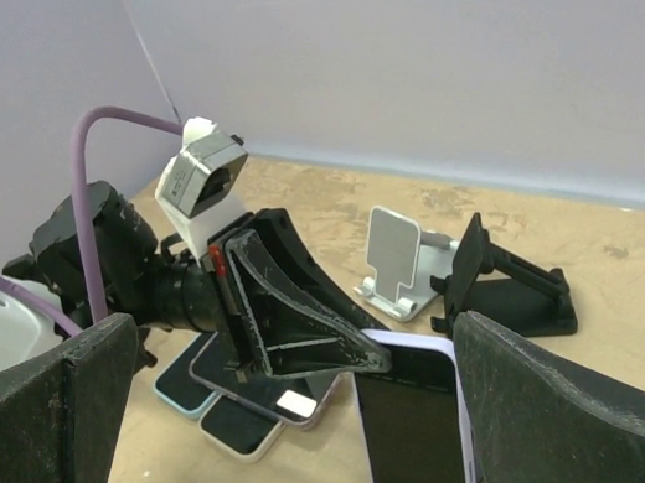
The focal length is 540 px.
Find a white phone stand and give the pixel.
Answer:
(397,265)

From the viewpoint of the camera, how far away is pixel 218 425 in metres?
0.48

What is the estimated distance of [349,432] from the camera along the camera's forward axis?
18.11 inches

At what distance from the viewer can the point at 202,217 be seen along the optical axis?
12.77 inches

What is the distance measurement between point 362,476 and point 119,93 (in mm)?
718

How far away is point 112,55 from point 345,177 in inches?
16.83

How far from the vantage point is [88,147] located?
0.84 m

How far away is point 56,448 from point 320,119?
72.4cm

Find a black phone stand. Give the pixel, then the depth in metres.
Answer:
(506, 294), 0.524 metres

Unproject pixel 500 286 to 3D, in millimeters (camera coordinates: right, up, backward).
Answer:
(173, -45, -533)

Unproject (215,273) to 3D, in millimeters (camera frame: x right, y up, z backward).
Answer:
(-67, -20, -332)

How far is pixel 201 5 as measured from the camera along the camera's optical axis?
765 millimetres

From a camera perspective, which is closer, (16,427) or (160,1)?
(16,427)

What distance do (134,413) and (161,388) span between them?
39 mm

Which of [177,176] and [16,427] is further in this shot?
[177,176]

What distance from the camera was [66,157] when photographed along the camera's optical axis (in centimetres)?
81.6

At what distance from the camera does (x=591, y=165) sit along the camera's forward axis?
2.005 feet

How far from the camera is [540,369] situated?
0.10m

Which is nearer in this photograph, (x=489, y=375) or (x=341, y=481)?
(x=489, y=375)
